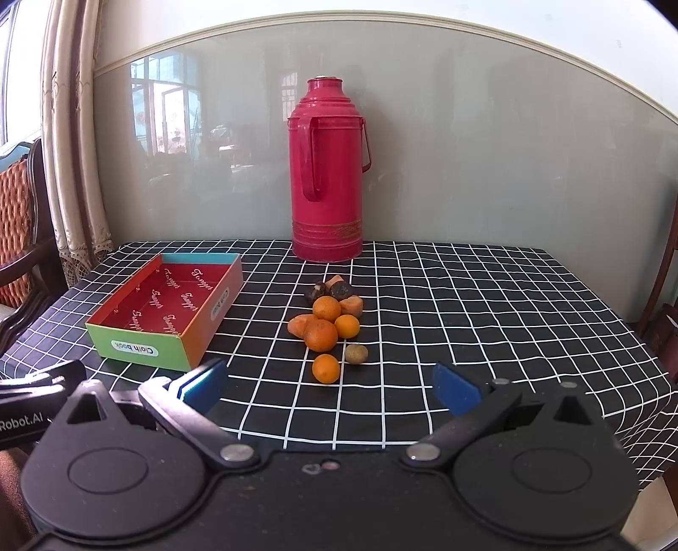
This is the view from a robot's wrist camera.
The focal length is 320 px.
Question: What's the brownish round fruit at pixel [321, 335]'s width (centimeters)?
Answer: ~3.9 centimeters

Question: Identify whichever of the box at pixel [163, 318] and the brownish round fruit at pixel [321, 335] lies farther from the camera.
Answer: The box

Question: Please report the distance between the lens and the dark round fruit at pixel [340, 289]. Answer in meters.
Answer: ~0.468 meters

